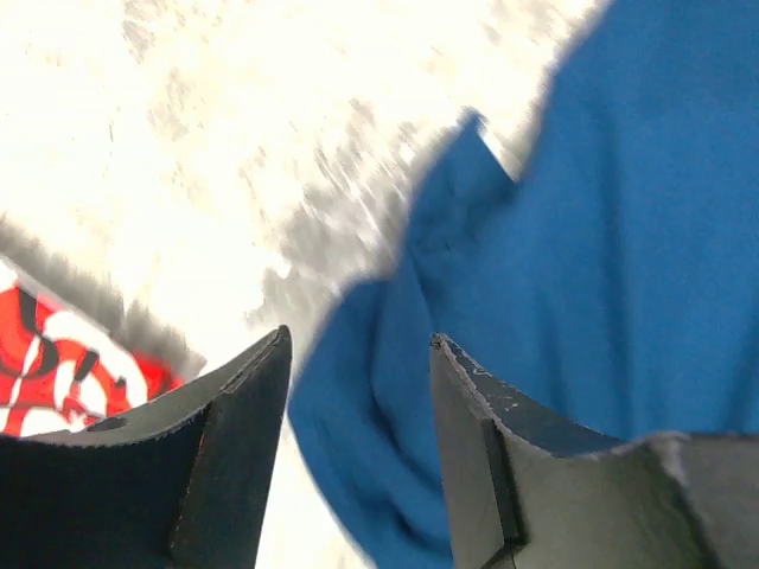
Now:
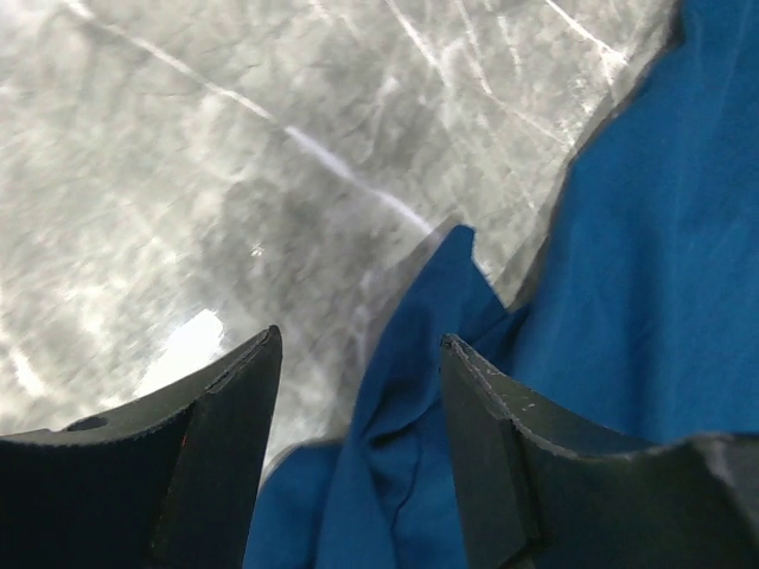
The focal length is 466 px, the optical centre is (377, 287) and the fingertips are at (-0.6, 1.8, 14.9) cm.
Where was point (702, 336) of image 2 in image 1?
[659, 220]
